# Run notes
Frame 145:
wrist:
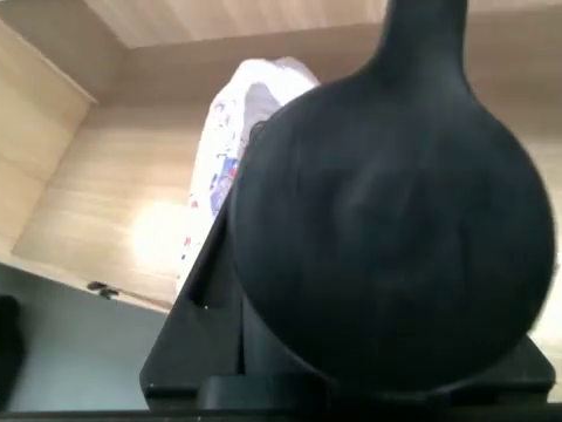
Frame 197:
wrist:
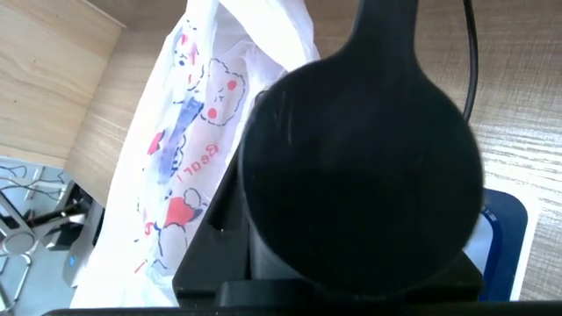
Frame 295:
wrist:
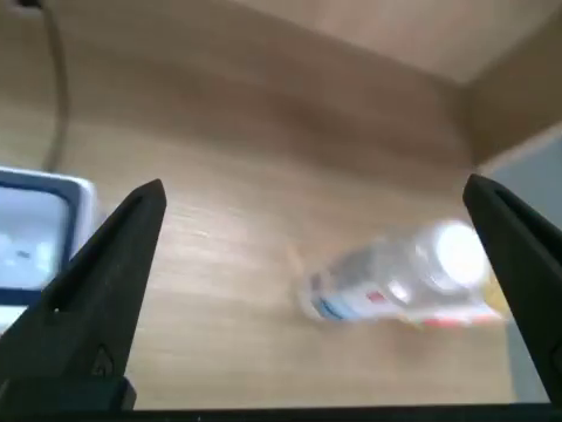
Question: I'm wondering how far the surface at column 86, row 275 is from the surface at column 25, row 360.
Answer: about 2.1cm

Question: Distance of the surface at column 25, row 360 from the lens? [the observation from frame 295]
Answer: about 6.4cm

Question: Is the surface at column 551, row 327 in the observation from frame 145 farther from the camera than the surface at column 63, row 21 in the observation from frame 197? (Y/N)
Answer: N

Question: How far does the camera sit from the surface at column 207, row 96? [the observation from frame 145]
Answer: about 58.2cm

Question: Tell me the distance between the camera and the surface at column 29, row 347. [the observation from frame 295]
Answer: about 6.6cm

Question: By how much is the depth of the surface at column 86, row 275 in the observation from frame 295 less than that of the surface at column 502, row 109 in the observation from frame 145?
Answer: 32.6cm

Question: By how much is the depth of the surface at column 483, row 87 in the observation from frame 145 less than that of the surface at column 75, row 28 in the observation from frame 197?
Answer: 7.9cm

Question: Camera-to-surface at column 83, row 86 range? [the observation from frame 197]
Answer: about 54.0cm

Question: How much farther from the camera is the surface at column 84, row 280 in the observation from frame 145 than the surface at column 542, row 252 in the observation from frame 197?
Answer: 33.7cm

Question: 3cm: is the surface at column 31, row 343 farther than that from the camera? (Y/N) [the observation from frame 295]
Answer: Y

